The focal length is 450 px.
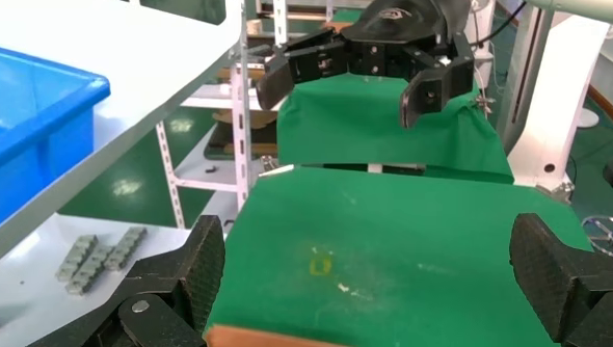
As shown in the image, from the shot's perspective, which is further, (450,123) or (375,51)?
(450,123)

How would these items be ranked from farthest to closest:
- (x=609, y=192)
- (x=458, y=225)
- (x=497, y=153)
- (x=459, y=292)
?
1. (x=609, y=192)
2. (x=497, y=153)
3. (x=458, y=225)
4. (x=459, y=292)

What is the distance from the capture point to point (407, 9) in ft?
1.18

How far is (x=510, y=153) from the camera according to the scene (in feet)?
6.18

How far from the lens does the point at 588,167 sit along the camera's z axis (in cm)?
256.3

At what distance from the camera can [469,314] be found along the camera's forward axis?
1.971 feet

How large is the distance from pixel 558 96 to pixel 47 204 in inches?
72.16

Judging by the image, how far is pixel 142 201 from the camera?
2.27 m

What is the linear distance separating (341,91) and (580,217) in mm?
1574

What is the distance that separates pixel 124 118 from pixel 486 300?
0.52 metres

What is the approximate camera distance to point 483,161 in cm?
132.8

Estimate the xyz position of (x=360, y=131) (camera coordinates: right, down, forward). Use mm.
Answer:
(164, -126, 1374)

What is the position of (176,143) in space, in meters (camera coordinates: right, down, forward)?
(-0.778, -0.174, 2.783)

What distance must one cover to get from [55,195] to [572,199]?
2516 mm

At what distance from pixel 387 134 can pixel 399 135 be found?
38 mm

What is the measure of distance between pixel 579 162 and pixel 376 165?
5.995 ft

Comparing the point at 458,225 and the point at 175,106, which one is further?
the point at 458,225

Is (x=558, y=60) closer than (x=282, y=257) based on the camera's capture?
No

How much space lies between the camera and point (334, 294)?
24.93 inches

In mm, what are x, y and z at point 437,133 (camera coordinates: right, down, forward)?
(395, -119, 1341)

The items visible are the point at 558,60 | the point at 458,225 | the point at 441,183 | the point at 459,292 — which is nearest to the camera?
the point at 459,292

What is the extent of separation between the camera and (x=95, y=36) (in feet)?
2.10

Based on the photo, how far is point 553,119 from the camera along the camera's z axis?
176.9 cm
